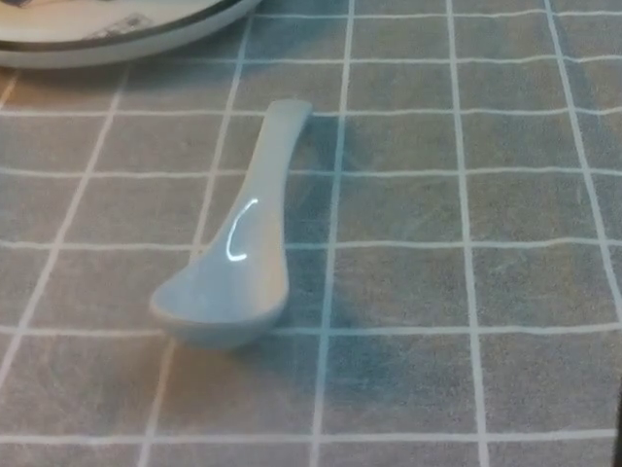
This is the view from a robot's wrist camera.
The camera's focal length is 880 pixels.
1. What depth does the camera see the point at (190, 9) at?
Close to 42.6cm.
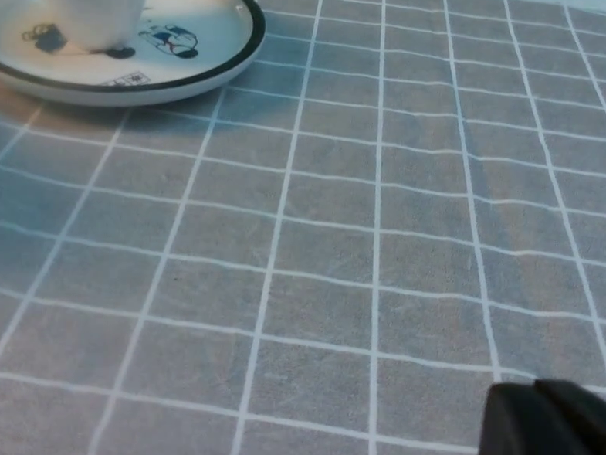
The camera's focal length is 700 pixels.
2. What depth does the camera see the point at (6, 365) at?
Close to 26.0cm.
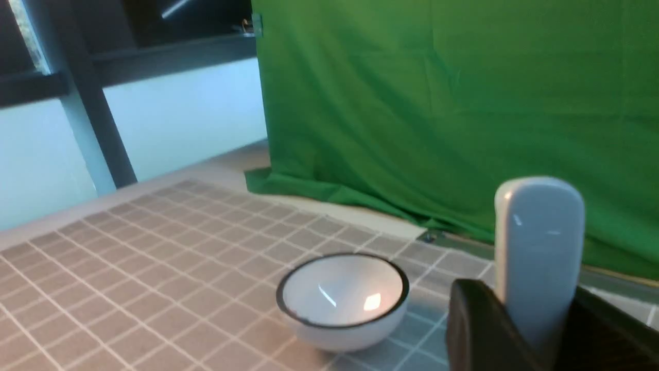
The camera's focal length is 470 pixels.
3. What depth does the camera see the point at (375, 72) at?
Close to 59.9cm.
